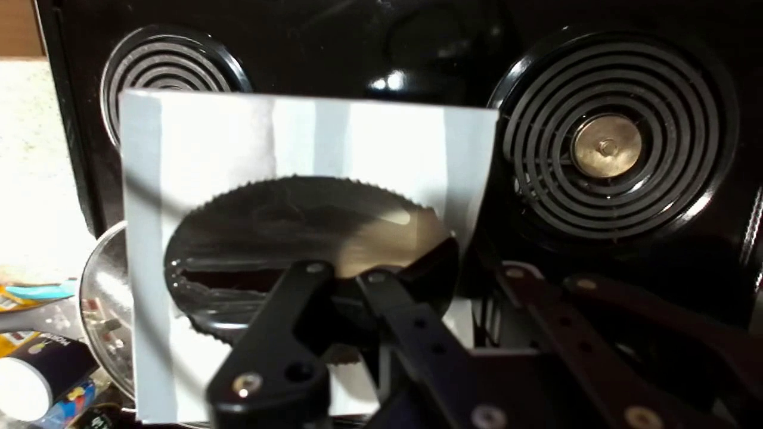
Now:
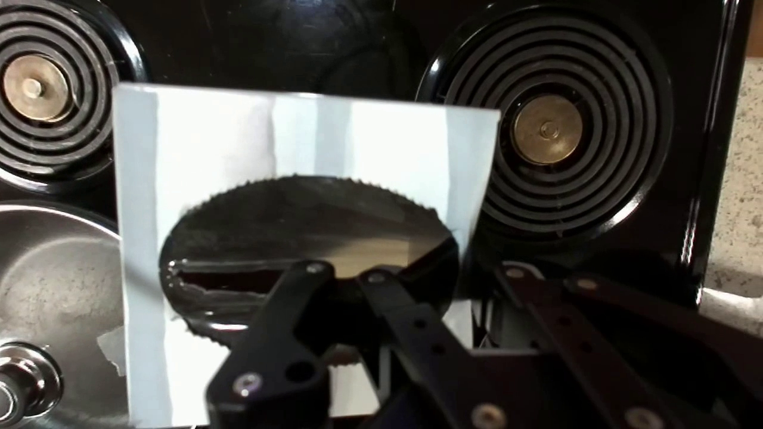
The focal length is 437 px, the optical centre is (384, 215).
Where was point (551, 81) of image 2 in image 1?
[612, 103]
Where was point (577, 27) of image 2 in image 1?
[642, 51]
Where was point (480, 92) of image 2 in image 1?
[543, 112]
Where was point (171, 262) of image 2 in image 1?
moved
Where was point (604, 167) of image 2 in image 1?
[662, 181]
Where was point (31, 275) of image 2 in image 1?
hidden
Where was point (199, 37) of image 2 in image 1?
[298, 69]
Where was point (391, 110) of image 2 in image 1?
moved
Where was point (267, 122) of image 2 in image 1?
moved
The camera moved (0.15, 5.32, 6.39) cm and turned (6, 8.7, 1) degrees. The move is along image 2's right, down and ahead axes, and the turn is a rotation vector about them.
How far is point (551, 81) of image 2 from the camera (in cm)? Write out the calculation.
In image 1: (612, 103)
Lens distortion: small
Corrected for the turn = (612, 103) rotated by (-6, -8.7, -1) degrees = (528, 153)
Shift in y = 153 - 81 = 72 px
Pixels from centre = 153 - 215 = -62 px
Depth = (focal length * move down - pixels from centre * move ahead) / shift = (437 * 5.32 - (-62) * 6.39) / 72 = (2324.84 - (-396.18)) / 72 = 2721.02 / 72 = 37.8 cm
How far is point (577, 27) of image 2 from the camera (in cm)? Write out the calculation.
In image 1: (642, 51)
Lens distortion: small
Corrected for the turn = (642, 51) rotated by (-6, -8.7, -1) degrees = (551, 108)
Shift in y = 108 - 27 = 81 px
Pixels from centre = 108 - 215 = -107 px
Depth = (focal length * move down - pixels from centre * move ahead) / shift = (437 * 5.32 - (-107) * 6.39) / 81 = (2324.84 - (-683.73)) / 81 = 3008.57 / 81 = 37.1 cm
